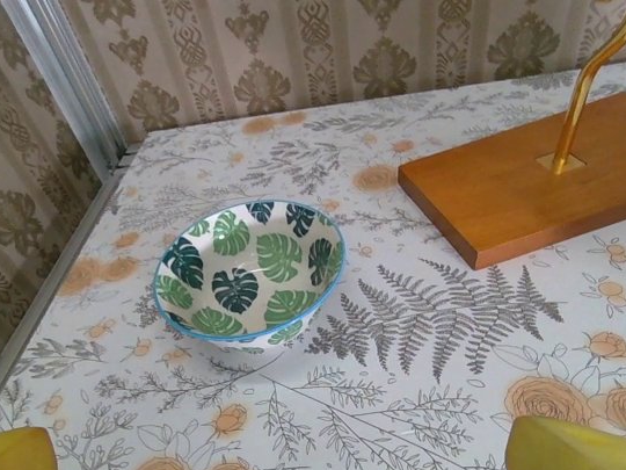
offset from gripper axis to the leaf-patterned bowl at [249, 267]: Left 0.7 inches, down 2.7 inches.
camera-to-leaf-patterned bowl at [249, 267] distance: 13.4 inches.
